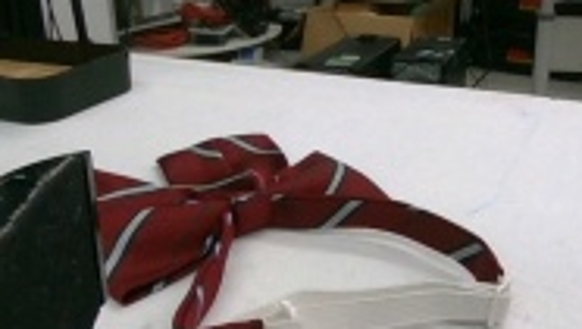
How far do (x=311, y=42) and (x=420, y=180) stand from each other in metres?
2.617

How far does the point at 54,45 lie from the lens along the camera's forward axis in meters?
0.531

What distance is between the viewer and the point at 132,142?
39.5 cm

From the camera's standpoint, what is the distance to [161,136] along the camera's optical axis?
1.326ft

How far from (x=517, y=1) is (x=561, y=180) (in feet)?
8.759

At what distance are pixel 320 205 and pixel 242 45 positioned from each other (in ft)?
9.348

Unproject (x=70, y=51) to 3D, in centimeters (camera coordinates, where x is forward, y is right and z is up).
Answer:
(52.5, -16.9, 8.6)

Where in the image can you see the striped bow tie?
[233, 198]

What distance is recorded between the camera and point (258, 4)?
343.9 centimetres

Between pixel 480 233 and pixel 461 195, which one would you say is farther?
pixel 461 195

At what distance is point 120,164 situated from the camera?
1.195ft

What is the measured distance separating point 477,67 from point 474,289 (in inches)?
111.71

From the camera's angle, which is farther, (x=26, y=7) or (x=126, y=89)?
(x=26, y=7)

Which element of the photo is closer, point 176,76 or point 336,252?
point 336,252

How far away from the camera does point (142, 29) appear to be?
3050 mm

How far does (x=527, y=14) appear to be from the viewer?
2.776 m

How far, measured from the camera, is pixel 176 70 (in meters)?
0.546

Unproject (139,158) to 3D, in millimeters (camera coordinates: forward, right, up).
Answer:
(369, -81, 3)
